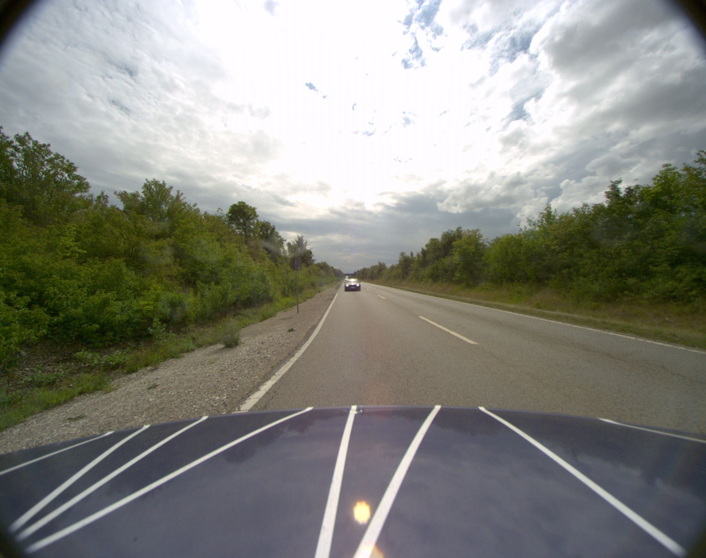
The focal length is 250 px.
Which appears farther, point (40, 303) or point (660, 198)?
point (660, 198)

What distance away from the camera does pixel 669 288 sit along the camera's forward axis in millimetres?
8222

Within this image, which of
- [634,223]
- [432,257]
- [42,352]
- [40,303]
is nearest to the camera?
[42,352]

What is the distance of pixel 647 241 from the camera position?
9.72 m

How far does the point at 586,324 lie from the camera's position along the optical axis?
764 cm

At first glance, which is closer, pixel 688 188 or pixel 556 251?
pixel 688 188

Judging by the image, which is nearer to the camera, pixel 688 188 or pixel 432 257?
pixel 688 188

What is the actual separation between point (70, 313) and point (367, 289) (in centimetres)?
2583

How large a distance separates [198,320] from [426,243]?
37074mm

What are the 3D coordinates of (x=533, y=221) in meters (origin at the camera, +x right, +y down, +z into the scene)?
(13.30, -4.46, 18.36)

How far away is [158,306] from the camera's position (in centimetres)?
687

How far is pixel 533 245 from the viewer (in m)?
15.7

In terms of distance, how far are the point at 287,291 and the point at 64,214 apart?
40.2 feet

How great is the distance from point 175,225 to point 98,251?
23.1 feet

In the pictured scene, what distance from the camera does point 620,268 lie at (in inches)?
400

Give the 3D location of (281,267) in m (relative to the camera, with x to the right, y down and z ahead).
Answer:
(-7.67, -1.50, 25.95)

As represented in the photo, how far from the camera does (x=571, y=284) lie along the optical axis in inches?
487

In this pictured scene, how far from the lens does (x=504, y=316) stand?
9.26 meters

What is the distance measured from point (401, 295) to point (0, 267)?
63.2 feet

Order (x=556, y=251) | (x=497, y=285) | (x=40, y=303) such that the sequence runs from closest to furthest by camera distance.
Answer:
(x=40, y=303) < (x=556, y=251) < (x=497, y=285)

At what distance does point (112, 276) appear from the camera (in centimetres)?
634

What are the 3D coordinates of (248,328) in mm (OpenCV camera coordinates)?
(-4131, 1817, 9648)

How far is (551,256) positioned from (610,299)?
4.16 metres
